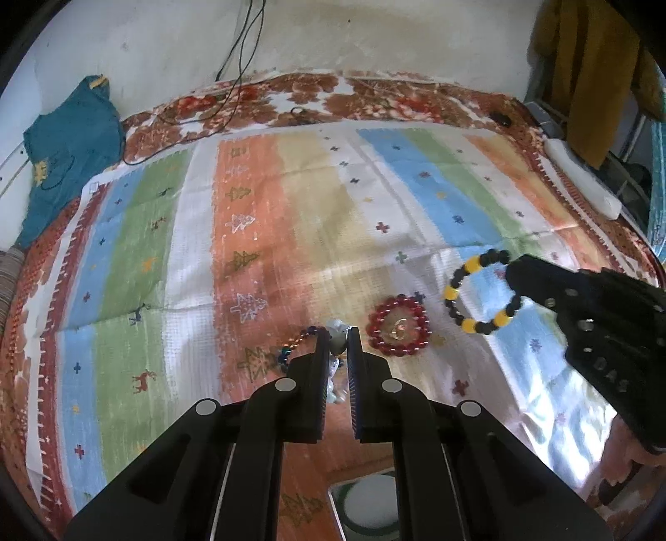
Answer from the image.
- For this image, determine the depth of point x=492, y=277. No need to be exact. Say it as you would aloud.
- Twelve inches
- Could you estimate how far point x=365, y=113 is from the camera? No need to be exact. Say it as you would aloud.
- Twenty-four inches
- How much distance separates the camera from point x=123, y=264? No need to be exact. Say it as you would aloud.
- Eleven inches
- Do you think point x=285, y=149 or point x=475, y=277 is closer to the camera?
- Point x=475, y=277
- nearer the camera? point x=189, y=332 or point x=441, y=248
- Point x=189, y=332
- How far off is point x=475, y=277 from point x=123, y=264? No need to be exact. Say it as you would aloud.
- Twenty inches
